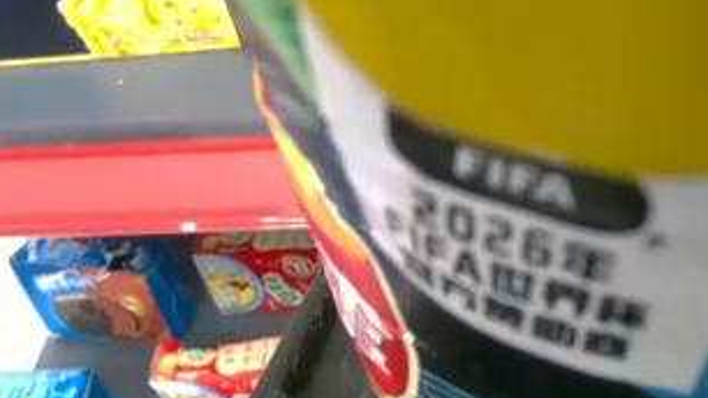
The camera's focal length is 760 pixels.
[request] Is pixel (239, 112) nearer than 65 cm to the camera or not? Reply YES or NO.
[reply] YES
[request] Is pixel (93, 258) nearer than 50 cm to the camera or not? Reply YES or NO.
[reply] NO
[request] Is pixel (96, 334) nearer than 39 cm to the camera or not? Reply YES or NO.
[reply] NO
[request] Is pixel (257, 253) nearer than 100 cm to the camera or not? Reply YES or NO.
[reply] YES
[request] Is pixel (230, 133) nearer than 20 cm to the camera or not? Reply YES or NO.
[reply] NO
